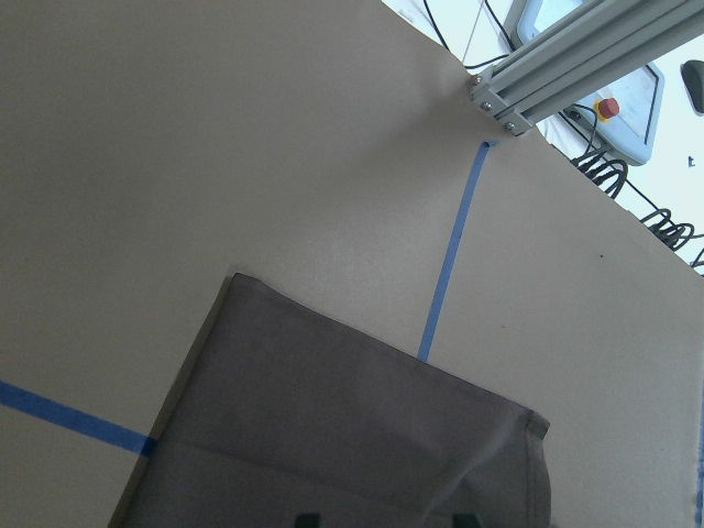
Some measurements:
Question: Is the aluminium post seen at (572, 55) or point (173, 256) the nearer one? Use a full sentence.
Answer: Of the aluminium post seen at (572, 55) and point (173, 256), the lower depth value goes to point (173, 256).

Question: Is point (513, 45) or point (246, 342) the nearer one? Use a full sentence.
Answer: Of point (513, 45) and point (246, 342), the lower depth value goes to point (246, 342).

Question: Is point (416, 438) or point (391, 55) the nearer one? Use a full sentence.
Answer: Of point (416, 438) and point (391, 55), the lower depth value goes to point (416, 438).

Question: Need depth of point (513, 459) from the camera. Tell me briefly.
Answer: From the lens, point (513, 459) is about 42.2 centimetres away.

